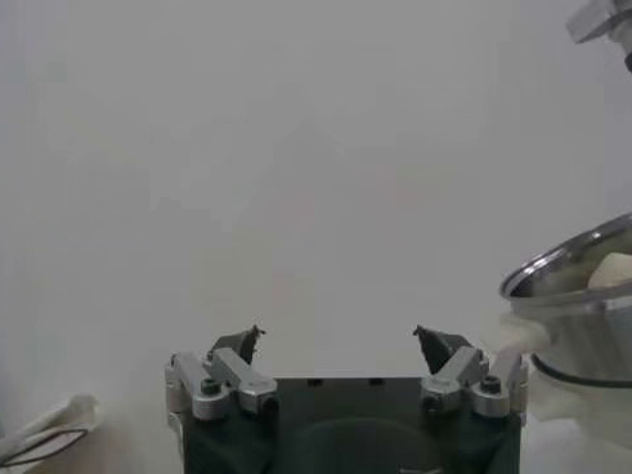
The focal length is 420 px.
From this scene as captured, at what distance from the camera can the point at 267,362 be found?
69.3cm

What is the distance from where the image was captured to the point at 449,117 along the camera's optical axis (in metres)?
0.672

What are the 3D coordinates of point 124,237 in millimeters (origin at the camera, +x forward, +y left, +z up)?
(711, 323, -1)

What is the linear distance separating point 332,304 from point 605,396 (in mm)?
422

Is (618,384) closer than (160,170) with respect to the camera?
Yes

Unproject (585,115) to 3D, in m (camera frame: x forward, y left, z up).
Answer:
(0.659, -0.422, 0.191)

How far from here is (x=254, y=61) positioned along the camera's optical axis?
2.251 ft

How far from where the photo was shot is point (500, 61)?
66.2cm

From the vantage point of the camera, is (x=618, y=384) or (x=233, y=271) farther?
(x=233, y=271)

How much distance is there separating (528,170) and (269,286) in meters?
0.455

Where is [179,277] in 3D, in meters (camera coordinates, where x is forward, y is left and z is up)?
(0.703, 0.227, -0.067)

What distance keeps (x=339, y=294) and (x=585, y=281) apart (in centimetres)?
34.4

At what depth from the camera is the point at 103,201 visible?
28.09 inches

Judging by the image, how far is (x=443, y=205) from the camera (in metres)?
0.675

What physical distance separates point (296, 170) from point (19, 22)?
54.6 cm

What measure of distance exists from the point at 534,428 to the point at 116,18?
2.937 feet

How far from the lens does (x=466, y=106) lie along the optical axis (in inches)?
26.41

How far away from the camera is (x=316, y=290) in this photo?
688 mm

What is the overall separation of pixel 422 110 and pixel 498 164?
0.149 m

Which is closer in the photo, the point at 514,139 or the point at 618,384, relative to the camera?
the point at 618,384

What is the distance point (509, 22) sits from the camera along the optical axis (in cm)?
66.0
